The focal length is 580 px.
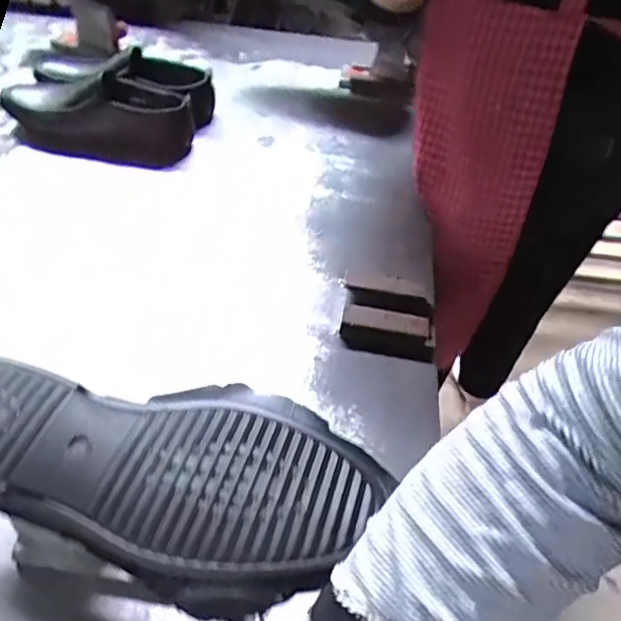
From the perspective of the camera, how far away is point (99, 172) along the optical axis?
2.726ft

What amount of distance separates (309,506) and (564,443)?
15.9cm

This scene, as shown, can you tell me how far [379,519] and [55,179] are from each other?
71.5 cm

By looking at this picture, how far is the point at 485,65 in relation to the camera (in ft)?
2.111

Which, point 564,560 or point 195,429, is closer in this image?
point 564,560

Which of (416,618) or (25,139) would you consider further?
(25,139)

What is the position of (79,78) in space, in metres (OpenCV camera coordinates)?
(-0.337, -0.339, 0.840)

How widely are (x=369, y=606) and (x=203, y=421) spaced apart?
0.534 feet

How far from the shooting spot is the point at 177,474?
341 millimetres

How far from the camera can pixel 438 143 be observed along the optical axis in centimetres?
77.1

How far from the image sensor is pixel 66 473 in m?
0.334

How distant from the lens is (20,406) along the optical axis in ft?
1.190

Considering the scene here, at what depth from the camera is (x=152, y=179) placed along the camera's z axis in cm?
86.2

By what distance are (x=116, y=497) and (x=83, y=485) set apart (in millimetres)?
20

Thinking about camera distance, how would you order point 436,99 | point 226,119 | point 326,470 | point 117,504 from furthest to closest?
point 226,119 > point 436,99 > point 326,470 > point 117,504

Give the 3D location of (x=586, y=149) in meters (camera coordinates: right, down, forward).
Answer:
(0.373, -0.218, 0.784)

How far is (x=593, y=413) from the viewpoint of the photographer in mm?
237

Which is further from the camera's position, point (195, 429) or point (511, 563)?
point (195, 429)

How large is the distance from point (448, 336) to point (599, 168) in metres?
0.331

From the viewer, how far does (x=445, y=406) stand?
1484 millimetres

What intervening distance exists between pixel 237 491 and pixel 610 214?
0.873m

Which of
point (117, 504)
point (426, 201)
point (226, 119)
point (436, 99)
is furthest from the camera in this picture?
point (226, 119)

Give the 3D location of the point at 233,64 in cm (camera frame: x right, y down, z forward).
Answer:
(-13.9, -44.5, 104.3)
